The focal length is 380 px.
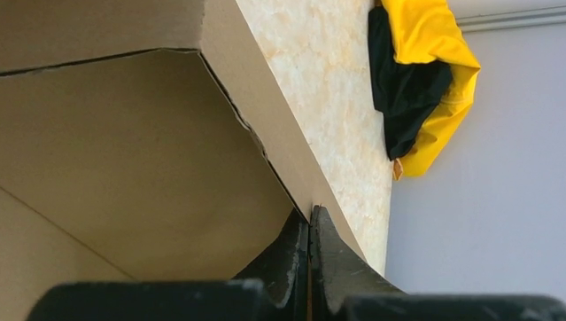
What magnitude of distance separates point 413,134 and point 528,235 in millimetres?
331

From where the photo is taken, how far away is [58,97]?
0.17m

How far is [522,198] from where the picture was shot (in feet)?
2.61

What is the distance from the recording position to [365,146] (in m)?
0.72

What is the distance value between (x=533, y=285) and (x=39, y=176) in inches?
35.56

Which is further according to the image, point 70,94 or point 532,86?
point 532,86

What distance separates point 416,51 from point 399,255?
493 millimetres

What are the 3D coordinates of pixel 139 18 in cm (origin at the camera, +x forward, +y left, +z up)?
(11.9, 4.3, 4.3)

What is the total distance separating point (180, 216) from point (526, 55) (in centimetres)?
88.8

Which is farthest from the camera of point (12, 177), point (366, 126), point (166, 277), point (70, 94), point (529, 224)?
point (529, 224)

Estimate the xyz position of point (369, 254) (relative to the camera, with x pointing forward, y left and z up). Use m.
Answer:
(0.776, -0.180, -0.195)

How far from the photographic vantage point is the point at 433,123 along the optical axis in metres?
0.84

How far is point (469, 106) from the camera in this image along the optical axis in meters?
0.81

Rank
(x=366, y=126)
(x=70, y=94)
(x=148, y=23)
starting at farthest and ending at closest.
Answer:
(x=366, y=126)
(x=70, y=94)
(x=148, y=23)

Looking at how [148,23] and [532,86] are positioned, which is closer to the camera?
[148,23]

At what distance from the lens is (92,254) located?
270mm

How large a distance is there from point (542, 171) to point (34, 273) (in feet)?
2.92

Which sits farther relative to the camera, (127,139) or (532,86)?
(532,86)

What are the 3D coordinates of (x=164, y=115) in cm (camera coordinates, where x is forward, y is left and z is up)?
(16.7, 5.0, 1.9)

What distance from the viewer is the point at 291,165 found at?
142mm

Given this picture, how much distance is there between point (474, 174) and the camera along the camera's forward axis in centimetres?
85.3

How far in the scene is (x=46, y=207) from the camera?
0.777 feet

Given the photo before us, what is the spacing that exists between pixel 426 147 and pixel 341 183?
0.33m
